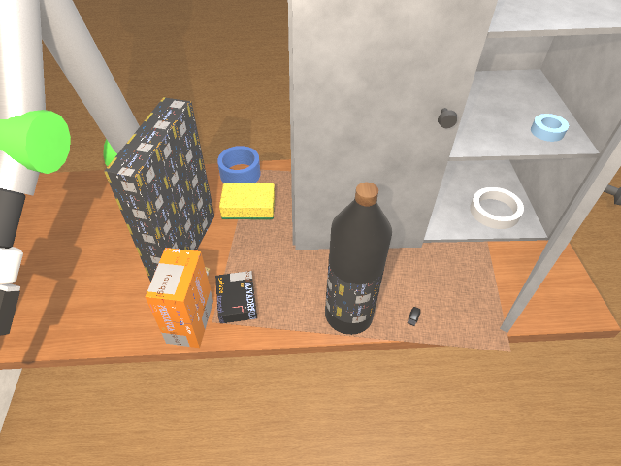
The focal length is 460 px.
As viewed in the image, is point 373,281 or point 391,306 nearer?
point 373,281

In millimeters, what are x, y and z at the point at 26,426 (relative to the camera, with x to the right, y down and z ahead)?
(-867, 592, 1356)

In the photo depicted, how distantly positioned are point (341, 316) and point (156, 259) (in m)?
0.344

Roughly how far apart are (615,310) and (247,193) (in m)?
1.408

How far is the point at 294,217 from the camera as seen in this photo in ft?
2.958

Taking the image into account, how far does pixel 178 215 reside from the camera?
82.9 cm

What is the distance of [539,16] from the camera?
0.671 m

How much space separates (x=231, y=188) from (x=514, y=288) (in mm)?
602

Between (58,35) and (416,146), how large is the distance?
548 millimetres

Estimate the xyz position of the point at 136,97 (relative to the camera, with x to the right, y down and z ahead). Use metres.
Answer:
(-0.976, -0.759, 2.533)

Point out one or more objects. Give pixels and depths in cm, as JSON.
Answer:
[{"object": "box", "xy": [180, 297], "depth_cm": 69.6}]

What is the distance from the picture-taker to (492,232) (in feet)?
3.229

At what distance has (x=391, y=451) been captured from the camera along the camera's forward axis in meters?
1.351

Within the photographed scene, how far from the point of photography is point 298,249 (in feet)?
3.135

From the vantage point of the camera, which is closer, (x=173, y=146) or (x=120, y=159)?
(x=120, y=159)

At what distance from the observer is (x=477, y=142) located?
0.833m

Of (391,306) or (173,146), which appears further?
(391,306)

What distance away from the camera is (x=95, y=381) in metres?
1.457
